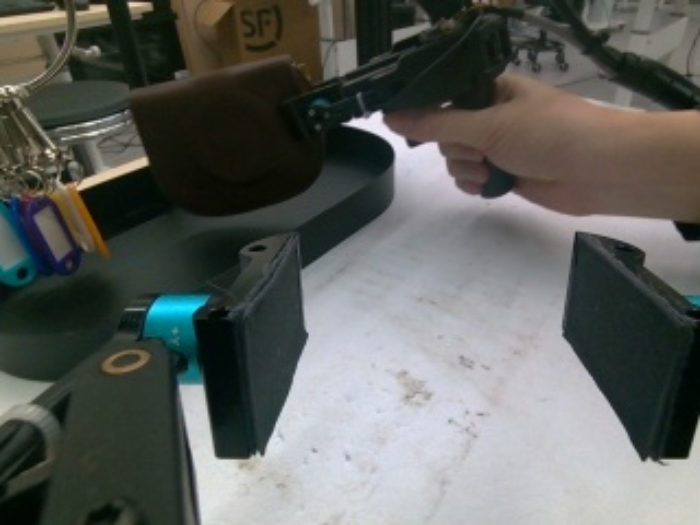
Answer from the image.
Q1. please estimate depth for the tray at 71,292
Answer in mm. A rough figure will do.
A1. Approx. 289 mm

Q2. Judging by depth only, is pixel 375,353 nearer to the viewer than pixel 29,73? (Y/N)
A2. Y

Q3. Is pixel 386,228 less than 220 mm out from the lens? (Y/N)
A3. N

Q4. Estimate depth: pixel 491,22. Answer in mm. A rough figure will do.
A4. Approx. 242 mm

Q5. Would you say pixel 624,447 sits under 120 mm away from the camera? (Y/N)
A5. N

